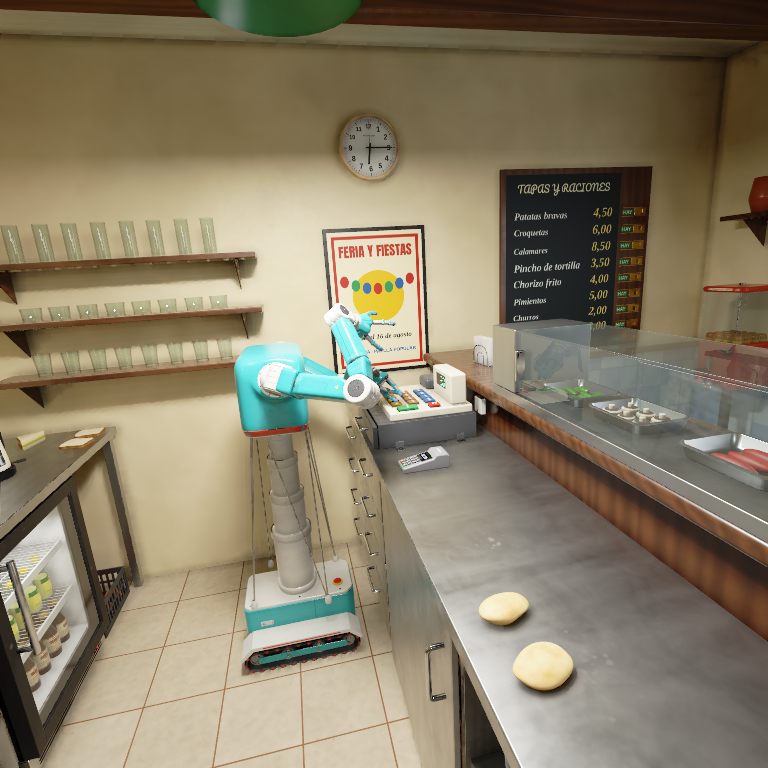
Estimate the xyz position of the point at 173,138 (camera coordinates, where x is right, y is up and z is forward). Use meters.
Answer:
(-0.965, 1.125, 2.050)

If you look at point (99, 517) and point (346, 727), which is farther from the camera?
point (99, 517)

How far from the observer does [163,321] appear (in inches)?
87.22

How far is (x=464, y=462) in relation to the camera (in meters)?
1.586

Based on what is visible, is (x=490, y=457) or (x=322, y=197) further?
(x=322, y=197)

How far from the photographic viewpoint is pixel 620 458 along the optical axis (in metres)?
1.022

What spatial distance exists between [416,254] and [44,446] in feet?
6.574

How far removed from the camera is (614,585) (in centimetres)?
94.5

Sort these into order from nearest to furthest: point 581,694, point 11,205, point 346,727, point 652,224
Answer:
1. point 581,694
2. point 346,727
3. point 11,205
4. point 652,224

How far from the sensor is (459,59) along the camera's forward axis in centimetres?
222.5

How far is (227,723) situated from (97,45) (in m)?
2.789

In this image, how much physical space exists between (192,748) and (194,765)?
6.5 centimetres

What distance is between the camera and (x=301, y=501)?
1.896 metres

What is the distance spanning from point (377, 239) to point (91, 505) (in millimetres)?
2043

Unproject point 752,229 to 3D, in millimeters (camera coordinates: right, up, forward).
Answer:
(1966, 824, 2387)

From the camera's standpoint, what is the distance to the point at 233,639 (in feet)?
6.654

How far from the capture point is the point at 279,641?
1835 millimetres

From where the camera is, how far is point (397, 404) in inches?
70.85

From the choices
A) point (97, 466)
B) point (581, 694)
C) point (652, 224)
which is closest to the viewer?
point (581, 694)

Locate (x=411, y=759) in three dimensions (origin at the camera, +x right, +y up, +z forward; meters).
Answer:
(0.091, -1.246, 1.484)

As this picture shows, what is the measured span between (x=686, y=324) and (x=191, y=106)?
305.5 centimetres

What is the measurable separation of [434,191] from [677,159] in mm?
1482
